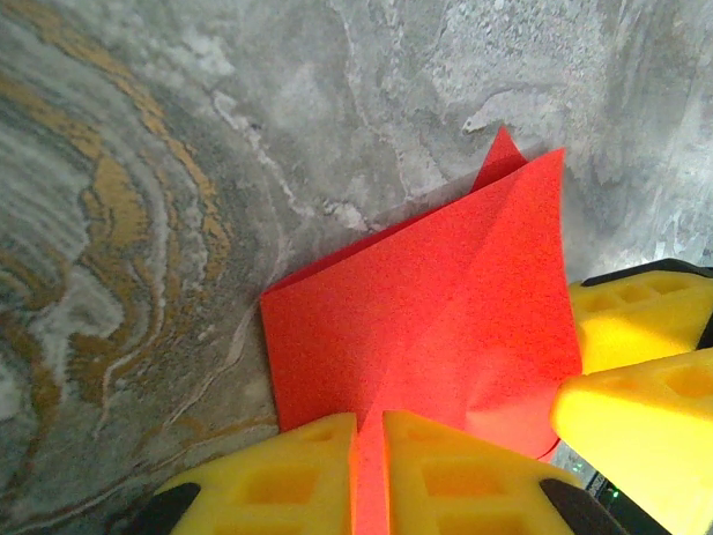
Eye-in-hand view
Query: Please tell me the depth of the surface at 633,39 as seen from the camera.
Result: 14.4 centimetres
Query: Roughly how far is the surface at 593,161 from the surface at 400,495 in the actual scene?
Result: 13.4 centimetres
Query: Judging by depth only, is the surface at 593,161 nearer to the viewer than the surface at 265,431?
Result: no
Query: Distance from the surface at 395,87 to the surface at 652,322?
Result: 11.3 centimetres
Query: Does the surface at 629,229 sit beyond the 9 centimetres mark from the camera?
Result: yes
Query: How far back from the lens is the surface at 400,495?
Result: 6.1 centimetres
Query: Of the surface at 652,322 and the surface at 395,87, which has the smaller depth?
Result: the surface at 395,87
